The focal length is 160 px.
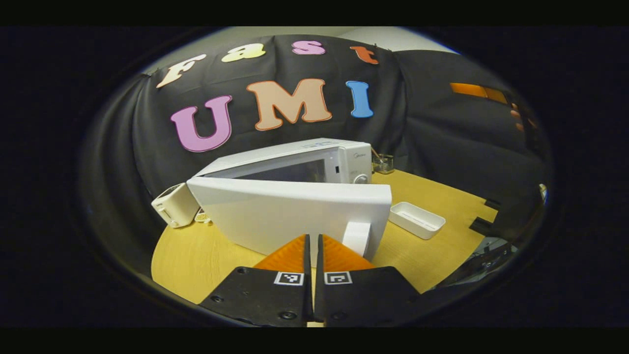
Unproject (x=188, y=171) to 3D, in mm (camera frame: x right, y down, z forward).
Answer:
(-558, -42, 534)

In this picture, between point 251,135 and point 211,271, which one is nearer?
point 211,271

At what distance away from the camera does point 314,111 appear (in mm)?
629

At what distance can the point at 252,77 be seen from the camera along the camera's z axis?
486 millimetres

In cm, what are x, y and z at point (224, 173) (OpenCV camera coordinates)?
(-17.6, -1.4, 27.4)

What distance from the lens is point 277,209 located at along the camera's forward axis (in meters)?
0.167

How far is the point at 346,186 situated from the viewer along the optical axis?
0.142 meters

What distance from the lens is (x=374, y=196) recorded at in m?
0.126

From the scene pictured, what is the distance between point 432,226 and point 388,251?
0.141 m

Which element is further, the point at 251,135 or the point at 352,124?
the point at 352,124

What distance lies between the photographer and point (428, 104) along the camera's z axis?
0.688m

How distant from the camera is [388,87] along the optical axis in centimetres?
66.1

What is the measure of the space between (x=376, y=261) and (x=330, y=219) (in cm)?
21.4

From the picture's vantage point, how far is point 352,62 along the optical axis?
1.934 ft

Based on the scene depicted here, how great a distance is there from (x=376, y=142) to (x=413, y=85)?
52.6 centimetres

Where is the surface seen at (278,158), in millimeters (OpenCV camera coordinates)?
(-69, -46, 295)

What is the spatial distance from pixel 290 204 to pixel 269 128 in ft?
1.764

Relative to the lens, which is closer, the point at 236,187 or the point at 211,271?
the point at 236,187

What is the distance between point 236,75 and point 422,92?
1036 mm

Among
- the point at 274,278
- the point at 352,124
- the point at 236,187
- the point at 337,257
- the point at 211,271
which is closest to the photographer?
the point at 274,278

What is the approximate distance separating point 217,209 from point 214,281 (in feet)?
0.663

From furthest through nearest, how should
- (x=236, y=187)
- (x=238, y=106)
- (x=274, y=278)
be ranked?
(x=238, y=106), (x=236, y=187), (x=274, y=278)

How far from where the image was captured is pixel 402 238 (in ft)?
0.985
